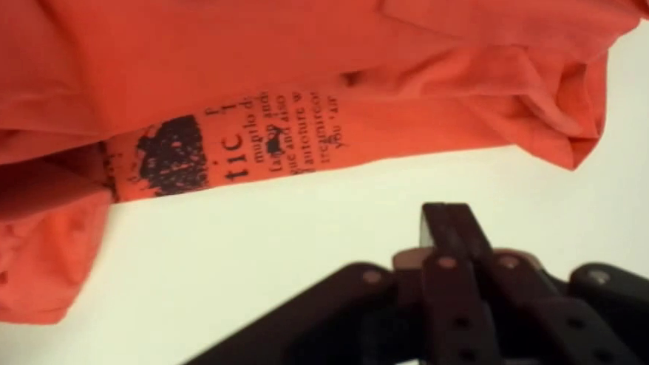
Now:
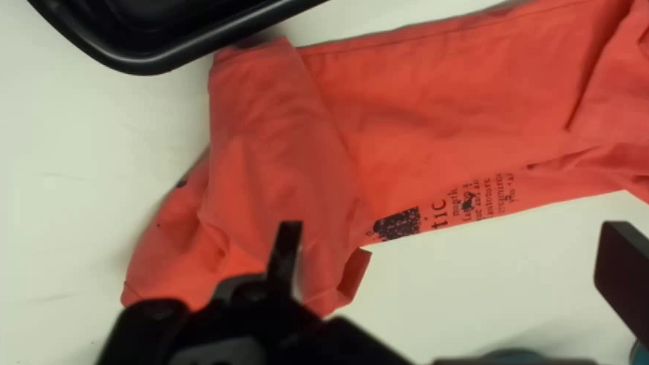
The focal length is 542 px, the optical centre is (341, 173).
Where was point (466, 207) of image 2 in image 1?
[273, 149]
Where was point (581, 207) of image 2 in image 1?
[453, 170]
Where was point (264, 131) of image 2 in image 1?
out of view
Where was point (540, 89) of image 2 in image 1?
out of view
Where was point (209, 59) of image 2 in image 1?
out of view
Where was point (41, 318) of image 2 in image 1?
out of view
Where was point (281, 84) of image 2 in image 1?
out of view
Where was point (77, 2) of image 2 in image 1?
out of view
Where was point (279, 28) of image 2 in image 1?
out of view
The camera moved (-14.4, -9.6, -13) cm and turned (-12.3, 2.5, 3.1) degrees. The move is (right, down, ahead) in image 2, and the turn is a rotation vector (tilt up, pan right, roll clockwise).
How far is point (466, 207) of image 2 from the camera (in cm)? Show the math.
Match in image 1: (273, 149)
Lens distortion: small
With the camera's turn undone = (273, 149) rotated by (12.3, -2.5, -3.1) degrees = (242, 34)
Disparity in x = 242 - 466 = -224 px
Pixels from centre = 242 - 341 = -99 px
Depth = (focal length * move right - pixels from centre * move ahead) / disparity = (542 * (-14.4) - (-99) * (-13)) / (-224) = (-7804.8 - 1287) / (-224) = -9091.8 / (-224) = 40.6 cm
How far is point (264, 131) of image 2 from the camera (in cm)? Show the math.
Match in image 1: out of view, so can't triangulate
Depth by eye ~ 28.2 cm
